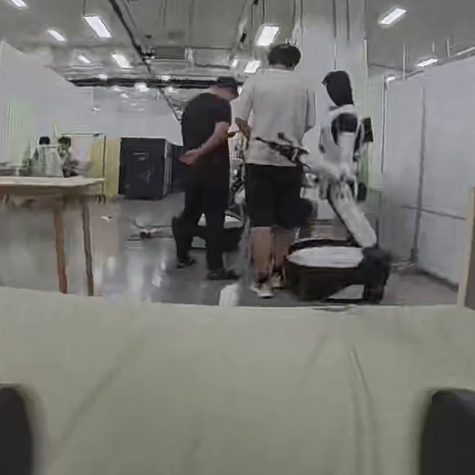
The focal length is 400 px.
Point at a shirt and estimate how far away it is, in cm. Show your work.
Pixel: (277, 105)
Opposite edges: (237, 116), (315, 116)
Apparent span = 315 - 237 = 78 px
Actual span ≈ 51.9 cm
Depth = focal length × actual span / apparent span = 400 × 51.9 / 78 = 266.2 cm
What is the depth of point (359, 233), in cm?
261.7
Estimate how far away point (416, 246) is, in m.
3.29
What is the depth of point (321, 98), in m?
2.68
